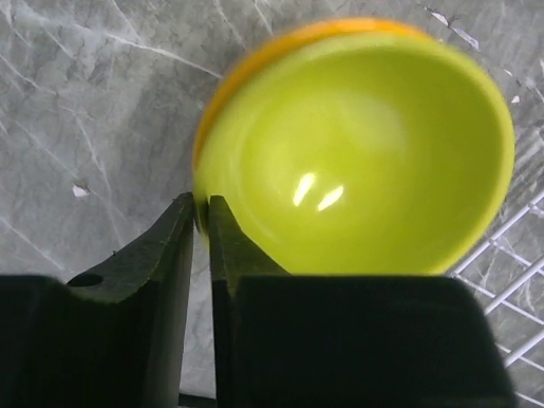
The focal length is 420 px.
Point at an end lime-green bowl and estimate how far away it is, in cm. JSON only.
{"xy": [358, 159], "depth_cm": 17.7}
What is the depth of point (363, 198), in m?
0.180
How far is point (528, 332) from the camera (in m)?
0.317
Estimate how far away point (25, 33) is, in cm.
18.9
